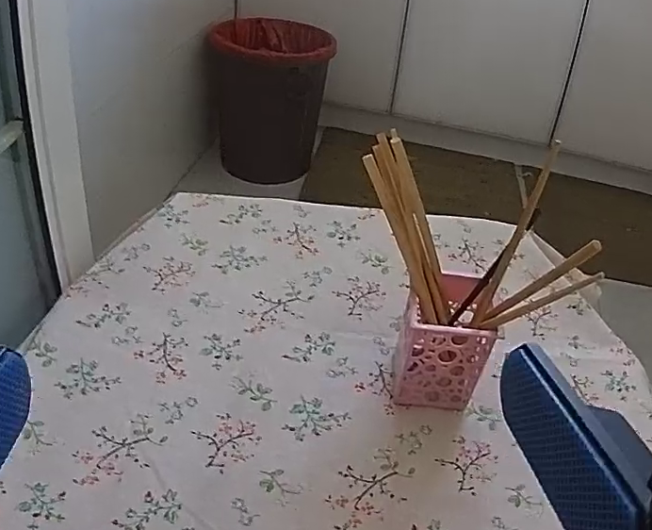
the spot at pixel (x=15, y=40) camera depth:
0.40m
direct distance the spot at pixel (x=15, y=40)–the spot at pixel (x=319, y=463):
0.43m
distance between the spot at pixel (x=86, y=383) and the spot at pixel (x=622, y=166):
1.34m
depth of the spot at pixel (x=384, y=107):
1.37m
